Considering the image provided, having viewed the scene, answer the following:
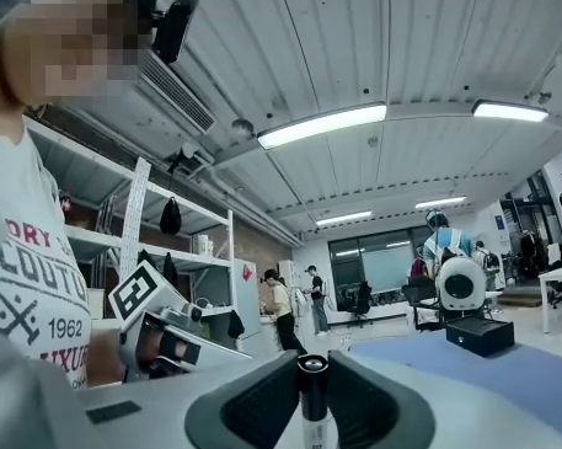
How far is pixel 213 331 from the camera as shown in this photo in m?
1.575

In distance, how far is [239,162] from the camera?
2.622m

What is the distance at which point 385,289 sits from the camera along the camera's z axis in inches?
143.60

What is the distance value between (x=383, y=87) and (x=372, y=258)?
134.47 inches

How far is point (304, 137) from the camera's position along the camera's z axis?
1.744 metres

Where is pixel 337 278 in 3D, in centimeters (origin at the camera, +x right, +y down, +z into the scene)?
(129.3, 124.5, 400.9)

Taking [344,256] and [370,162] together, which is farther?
[344,256]

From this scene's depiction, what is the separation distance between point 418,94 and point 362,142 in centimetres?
91.8

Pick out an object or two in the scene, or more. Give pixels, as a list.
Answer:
- pen (314, 429)

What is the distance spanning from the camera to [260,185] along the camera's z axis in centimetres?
318.3

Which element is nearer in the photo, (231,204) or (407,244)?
(231,204)

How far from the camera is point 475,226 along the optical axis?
10.516ft

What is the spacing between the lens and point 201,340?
147 mm

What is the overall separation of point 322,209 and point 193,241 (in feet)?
8.056

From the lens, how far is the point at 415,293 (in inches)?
85.68

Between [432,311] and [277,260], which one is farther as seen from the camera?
[277,260]

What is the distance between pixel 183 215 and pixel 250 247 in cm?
192.6

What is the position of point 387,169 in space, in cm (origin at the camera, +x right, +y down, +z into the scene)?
(174.1, -98.8, 277.0)
